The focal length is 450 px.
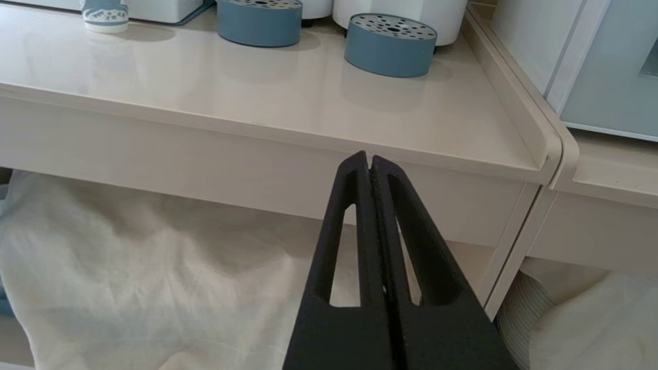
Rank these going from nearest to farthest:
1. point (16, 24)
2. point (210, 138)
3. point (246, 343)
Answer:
point (210, 138), point (16, 24), point (246, 343)

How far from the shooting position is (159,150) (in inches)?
17.75

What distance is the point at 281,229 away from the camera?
0.708 m

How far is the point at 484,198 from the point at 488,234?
0.051m

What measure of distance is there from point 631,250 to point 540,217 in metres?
0.105

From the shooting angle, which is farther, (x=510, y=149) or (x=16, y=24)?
(x=16, y=24)

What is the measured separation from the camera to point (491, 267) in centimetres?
49.9

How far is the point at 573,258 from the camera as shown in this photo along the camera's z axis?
47.6 cm

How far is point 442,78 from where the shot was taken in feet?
1.966

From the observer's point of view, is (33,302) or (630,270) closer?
(630,270)

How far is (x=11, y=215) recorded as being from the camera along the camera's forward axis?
0.736 metres

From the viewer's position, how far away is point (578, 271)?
2.131ft

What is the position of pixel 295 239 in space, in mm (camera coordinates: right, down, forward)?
(-52, 82, 694)

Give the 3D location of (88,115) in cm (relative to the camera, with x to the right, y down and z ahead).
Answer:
(-23.3, -6.8, 43.6)

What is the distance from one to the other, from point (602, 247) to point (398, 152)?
0.787ft

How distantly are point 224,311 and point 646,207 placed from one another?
564 mm

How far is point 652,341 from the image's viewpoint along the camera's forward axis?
653 mm

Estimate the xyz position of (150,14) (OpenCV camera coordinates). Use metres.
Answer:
(-0.249, -0.237, 0.629)

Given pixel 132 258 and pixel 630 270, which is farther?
pixel 132 258

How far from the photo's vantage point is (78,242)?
717 millimetres

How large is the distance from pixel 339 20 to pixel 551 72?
33.9cm

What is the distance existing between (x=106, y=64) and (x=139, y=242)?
1.007ft

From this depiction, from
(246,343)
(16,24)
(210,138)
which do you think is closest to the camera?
(210,138)
